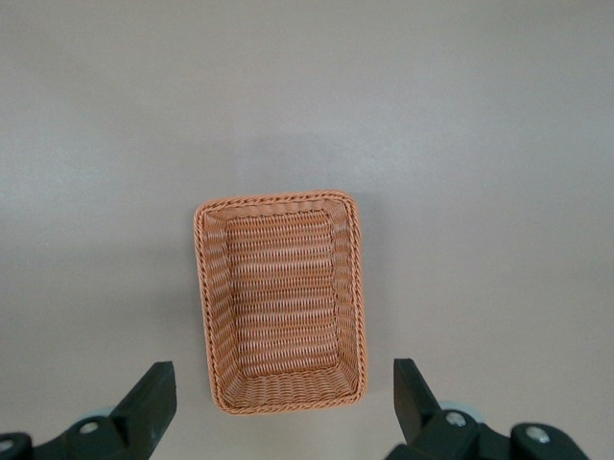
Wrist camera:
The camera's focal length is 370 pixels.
1. How wide must the gripper open to fit around the basket at <278, 256>?
24.3 centimetres.
2. How far does the basket at <278, 256> lie from the point of view of this shot?
61.4 centimetres.
